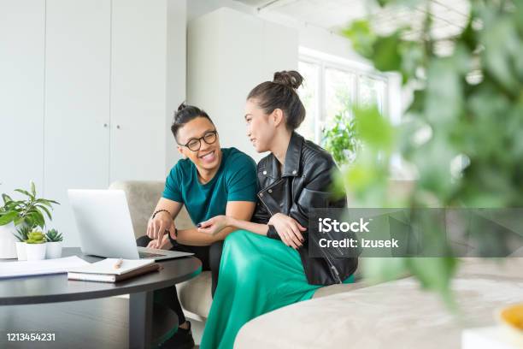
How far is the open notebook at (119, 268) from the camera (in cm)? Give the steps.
Opposite edges: (68, 270), (156, 270)
True size ≈ 22.7 cm
Size in the image = 156 - 68 = 88 px
Focal length ≈ 480 px
Depth = focal length · true size / size in the image = 480 · 22.7 / 88 = 123.8 cm
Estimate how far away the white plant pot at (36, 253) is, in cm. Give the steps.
Opposite edges: (25, 250), (46, 250)
True size ≈ 6.6 cm
Size in the image = 46 - 25 = 21 px
Depth = focal length · true size / size in the image = 480 · 6.6 / 21 = 150.9 cm
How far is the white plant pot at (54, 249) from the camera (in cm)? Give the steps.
Opposite edges: (53, 241), (53, 258)
True size ≈ 5.5 cm
Size in the image = 258 - 241 = 17 px
Depth = focal length · true size / size in the image = 480 · 5.5 / 17 = 155.3 cm
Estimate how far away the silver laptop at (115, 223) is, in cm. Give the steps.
Opposite edges: (84, 253), (190, 253)
True size ≈ 33.7 cm
Size in the image = 190 - 84 = 106 px
Depth = focal length · true size / size in the image = 480 · 33.7 / 106 = 152.6 cm
